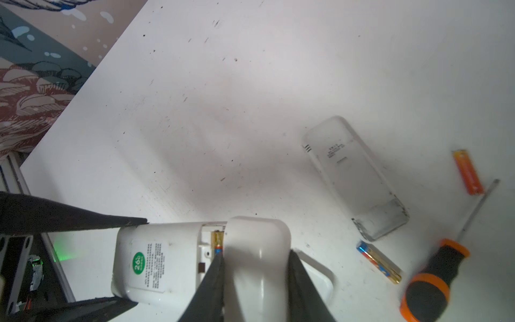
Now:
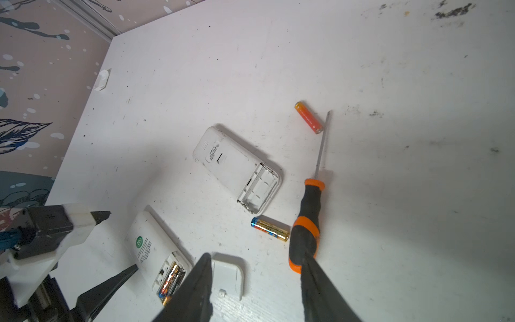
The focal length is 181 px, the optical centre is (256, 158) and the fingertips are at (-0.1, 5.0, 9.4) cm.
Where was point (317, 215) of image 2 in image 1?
[451, 280]
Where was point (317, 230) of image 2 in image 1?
[448, 295]
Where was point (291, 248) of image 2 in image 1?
[412, 300]
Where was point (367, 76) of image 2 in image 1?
out of view
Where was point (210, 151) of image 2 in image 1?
[331, 147]
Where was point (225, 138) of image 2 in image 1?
[355, 142]
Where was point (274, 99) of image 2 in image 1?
[424, 126]
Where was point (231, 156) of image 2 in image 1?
[358, 167]
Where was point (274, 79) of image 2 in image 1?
[433, 103]
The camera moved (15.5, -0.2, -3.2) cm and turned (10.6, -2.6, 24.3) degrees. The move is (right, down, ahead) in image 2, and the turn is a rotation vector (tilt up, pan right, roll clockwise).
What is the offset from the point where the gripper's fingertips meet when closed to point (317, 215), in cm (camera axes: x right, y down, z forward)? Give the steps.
Match in image 1: (451, 280)
Lens distortion: small
Corrected for the turn = (451, 280) rotated by (-10.6, 2.6, -24.3) degrees = (541, 228)
Disparity in x = 541 − 317 = 224 px
Pixels from centre = 541 − 256 = 285 px
Depth = (focal length × move right − pixels from centre × move ahead) / disparity = (181 × 15.5 − 285 × (-3.2)) / 224 = (2805.5 − (-912)) / 224 = 3717.5 / 224 = 16.6 cm
Right of the camera ≈ 5.6 cm
Down from the camera ≈ 4.9 cm
Offset = (right, down, depth) − fingertips = (5.6, 4.9, 16.6) − (-0.1, 5.0, 9.4) = (5.7, -0.1, 7.2) cm
Between the fingers? no
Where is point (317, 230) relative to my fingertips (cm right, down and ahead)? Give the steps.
Match in image 1: (448, 295)
Lens distortion: small
Corrected for the turn = (448, 295) rotated by (-10.6, 2.6, -24.3) degrees = (550, 247)
Disparity in x = 550 − 317 = 233 px
Pixels from centre = 550 − 256 = 294 px
Depth = (focal length × move right − pixels from centre × move ahead) / disparity = (181 × 15.5 − 294 × (-3.2)) / 233 = (2805.5 − (-940.8)) / 233 = 3746.3 / 233 = 16.1 cm
Right of the camera ≈ 5.4 cm
Down from the camera ≈ 6.0 cm
Offset = (right, down, depth) − fingertips = (5.4, 6.0, 16.1) − (-0.1, 5.0, 9.4) = (5.5, 1.0, 6.7) cm
Between the fingers? no
